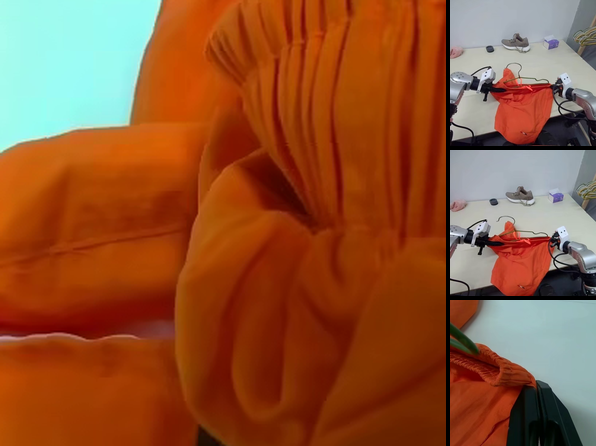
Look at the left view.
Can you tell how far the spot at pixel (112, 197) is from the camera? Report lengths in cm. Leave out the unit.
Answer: 10.6
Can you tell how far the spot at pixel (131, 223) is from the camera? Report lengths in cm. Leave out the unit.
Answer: 10.5
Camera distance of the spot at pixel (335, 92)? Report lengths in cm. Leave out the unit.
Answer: 6.2
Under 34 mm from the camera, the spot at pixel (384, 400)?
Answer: No.
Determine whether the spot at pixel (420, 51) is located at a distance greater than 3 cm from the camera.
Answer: Yes.
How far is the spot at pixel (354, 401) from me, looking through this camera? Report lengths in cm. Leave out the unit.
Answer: 6.9
